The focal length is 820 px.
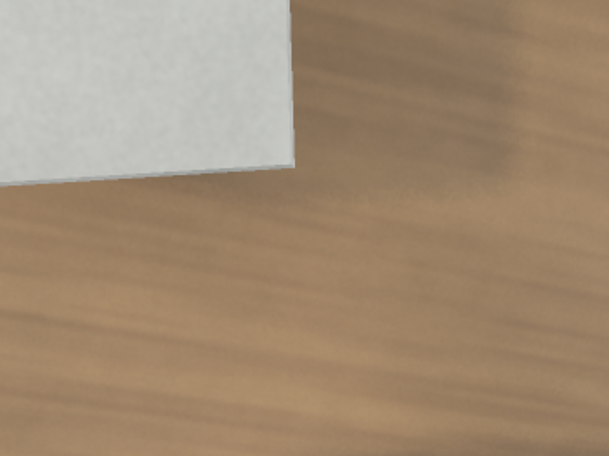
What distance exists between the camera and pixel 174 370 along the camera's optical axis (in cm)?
12.6

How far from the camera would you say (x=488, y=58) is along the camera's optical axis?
0.125 metres

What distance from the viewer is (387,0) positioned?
0.394 ft

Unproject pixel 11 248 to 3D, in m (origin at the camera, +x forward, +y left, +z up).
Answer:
(0.117, 0.042, -0.003)

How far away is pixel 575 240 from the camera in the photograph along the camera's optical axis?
135 millimetres

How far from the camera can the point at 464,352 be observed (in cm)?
13.5

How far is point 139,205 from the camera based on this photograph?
11.9 centimetres

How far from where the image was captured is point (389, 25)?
4.76 inches

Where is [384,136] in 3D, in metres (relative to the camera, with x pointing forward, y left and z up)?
(0.124, -0.012, 0.014)

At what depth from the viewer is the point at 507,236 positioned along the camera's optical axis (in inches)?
5.20

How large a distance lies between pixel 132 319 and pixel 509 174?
0.205 feet

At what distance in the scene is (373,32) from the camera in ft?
0.396

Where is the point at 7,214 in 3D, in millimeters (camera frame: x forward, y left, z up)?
(116, 42, 2)
